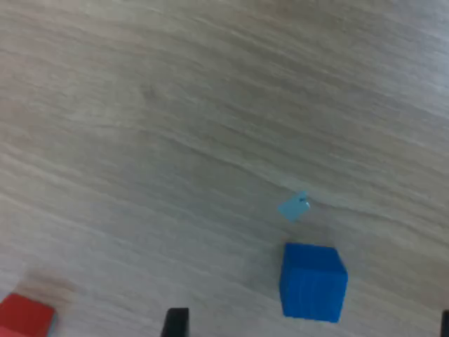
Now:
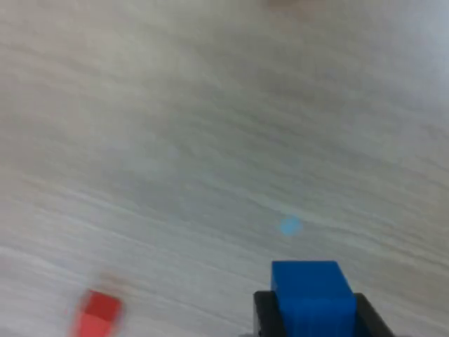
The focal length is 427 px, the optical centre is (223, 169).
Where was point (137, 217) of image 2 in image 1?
[81, 192]
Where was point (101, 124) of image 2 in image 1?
[29, 52]
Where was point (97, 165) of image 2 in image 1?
[24, 113]
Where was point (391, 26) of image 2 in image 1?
out of view
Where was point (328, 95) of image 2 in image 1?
[355, 13]
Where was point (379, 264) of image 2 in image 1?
[415, 265]
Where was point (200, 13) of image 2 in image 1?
out of view
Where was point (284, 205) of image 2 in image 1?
[286, 178]
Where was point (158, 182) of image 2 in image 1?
[111, 140]
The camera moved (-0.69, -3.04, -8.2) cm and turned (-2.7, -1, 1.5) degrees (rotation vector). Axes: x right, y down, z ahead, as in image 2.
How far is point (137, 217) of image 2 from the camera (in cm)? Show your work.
In image 1: (81, 192)
Lens distortion: small
Without the rotation = (81, 192) rotated by (2.7, 1, -1.5) degrees = (90, 175)
Parallax in x = 90 − 137 = -47 px
Pixels from centre = 90 − 223 = -133 px
Depth = (focal length × move right − pixels from centre × move ahead) ÷ parallax = (427 × (-0.69) − (-133) × (-8.2)) ÷ (-47) = (-294.63 − 1090.6) ÷ (-47) = -1385.23 ÷ (-47) = 29.5 cm
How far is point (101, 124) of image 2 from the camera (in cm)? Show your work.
In image 1: (29, 52)
Lens distortion: small
Without the rotation = (29, 52) rotated by (2.7, 1, -1.5) degrees = (32, 36)
Parallax in y = 36 − 124 = -88 px
Pixels from centre = 36 − 169 = -133 px
Depth = (focal length × move down − pixels from centre × move ahead) ÷ parallax = (427 × (-3.04) − (-133) × (-8.2)) ÷ (-88) = (-1298.08 − 1090.6) ÷ (-88) = -2388.68 ÷ (-88) = 27.1 cm
